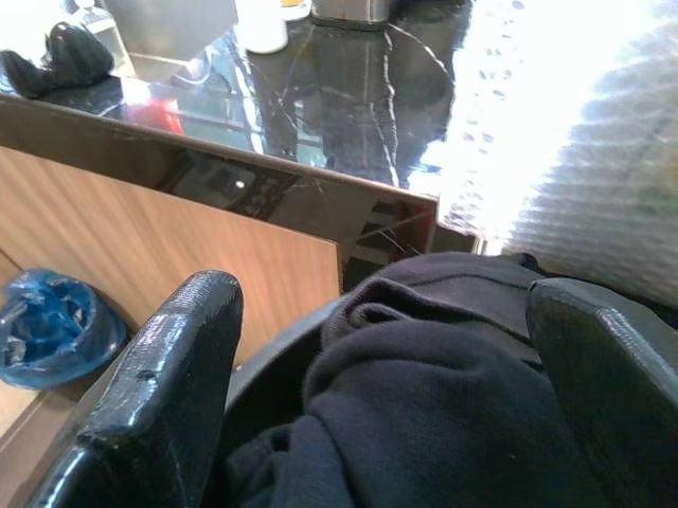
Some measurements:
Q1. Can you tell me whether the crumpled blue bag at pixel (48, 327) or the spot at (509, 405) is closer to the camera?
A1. the spot at (509, 405)

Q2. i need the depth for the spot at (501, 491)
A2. about 106 mm

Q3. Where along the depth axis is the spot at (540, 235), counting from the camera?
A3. about 211 mm

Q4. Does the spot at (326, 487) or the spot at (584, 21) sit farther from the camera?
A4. the spot at (584, 21)

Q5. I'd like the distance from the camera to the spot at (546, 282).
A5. about 98 mm

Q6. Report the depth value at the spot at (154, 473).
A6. about 59 mm

